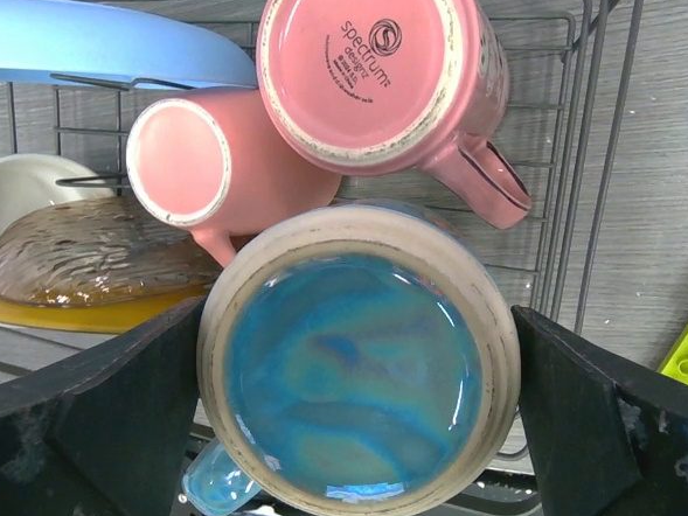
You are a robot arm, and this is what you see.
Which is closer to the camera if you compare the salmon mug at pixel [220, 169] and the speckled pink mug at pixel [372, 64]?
speckled pink mug
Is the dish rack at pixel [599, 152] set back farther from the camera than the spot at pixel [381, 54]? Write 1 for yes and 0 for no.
1
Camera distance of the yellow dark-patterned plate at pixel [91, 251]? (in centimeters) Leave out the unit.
26.3
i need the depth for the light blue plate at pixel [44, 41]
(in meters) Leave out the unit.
0.185
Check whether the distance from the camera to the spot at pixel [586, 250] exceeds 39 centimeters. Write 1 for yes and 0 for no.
0
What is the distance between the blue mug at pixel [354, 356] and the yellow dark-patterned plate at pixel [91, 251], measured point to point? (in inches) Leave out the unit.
7.5
